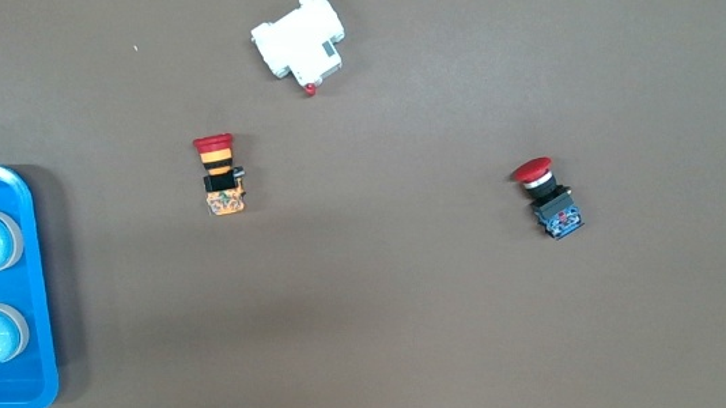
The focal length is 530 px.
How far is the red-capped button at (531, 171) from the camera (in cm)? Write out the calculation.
True span ~ 3.6 cm
Edge pixels: (516, 179), (551, 161)
Span in the image = sqrt((551 - 516)**2 + (179 - 161)**2) = 39 px
Depth = focal length * true span / span in the image = 530 * 3.6 / 39 = 48.9 cm
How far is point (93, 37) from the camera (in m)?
0.510
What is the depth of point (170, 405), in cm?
59.1
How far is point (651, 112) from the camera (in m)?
0.524
